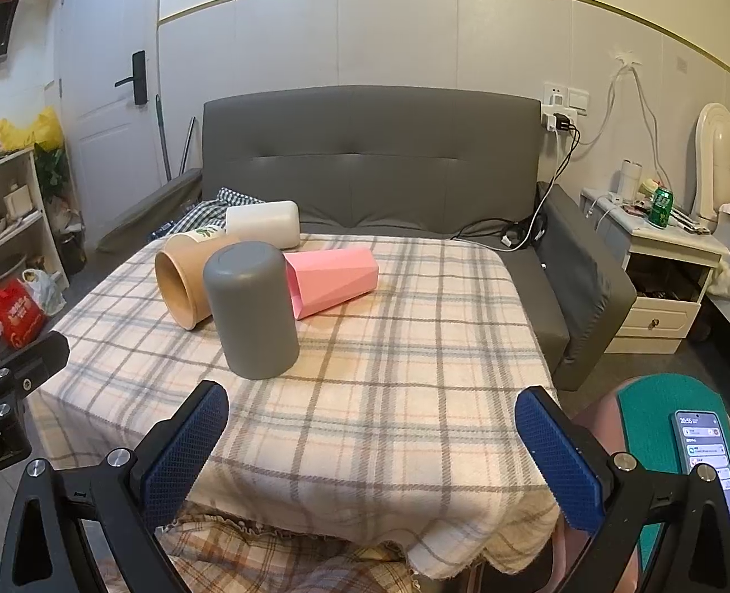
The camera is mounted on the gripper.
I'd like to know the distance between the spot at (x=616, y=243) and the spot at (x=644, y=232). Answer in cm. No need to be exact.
13 centimeters

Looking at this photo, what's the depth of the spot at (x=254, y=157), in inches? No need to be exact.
41 inches

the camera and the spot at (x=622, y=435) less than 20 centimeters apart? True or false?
false

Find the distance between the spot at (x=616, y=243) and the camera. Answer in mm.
808 millimeters

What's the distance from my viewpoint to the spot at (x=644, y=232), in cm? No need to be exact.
68 centimeters

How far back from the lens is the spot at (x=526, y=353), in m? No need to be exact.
0.30 meters

